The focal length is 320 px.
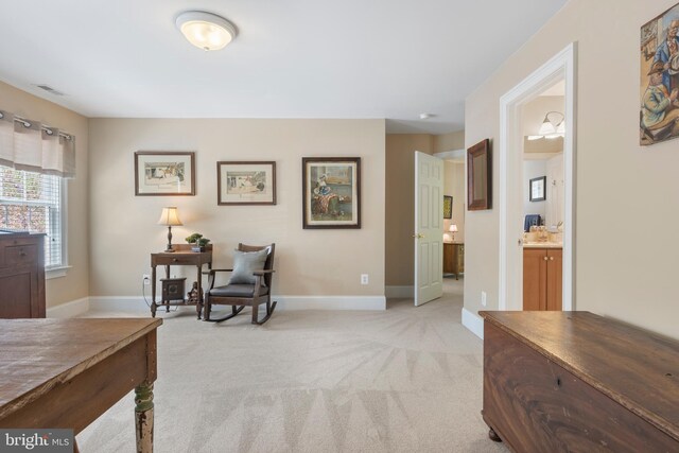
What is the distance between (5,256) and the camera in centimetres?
238

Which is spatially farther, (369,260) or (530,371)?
(369,260)

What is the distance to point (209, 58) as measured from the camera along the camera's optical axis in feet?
8.23

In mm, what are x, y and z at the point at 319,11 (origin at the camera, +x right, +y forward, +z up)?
(-120, 1941, 1319)

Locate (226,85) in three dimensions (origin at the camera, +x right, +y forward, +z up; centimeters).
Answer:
(-107, 300, 134)

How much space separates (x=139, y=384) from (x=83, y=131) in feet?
13.3

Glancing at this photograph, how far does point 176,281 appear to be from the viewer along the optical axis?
148 inches

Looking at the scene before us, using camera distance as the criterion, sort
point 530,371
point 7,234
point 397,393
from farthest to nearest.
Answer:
point 7,234, point 397,393, point 530,371

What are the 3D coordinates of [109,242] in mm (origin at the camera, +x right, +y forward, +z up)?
(-2856, 3941, -198)

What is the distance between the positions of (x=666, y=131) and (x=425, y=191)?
292 cm

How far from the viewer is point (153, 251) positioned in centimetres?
396

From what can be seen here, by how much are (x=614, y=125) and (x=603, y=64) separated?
0.34m

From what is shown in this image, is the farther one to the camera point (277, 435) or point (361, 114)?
point (361, 114)

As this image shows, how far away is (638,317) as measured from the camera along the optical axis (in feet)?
4.68

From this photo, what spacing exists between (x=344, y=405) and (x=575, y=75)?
2.34 m

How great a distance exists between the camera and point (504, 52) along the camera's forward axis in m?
2.44

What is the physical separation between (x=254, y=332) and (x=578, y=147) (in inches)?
117

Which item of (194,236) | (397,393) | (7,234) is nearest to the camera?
(397,393)

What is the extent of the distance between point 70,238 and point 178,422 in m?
3.12

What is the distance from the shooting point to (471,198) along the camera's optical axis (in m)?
3.18

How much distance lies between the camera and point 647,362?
1.05 m

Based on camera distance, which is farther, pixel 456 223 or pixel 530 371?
pixel 456 223

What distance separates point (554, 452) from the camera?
3.68 ft
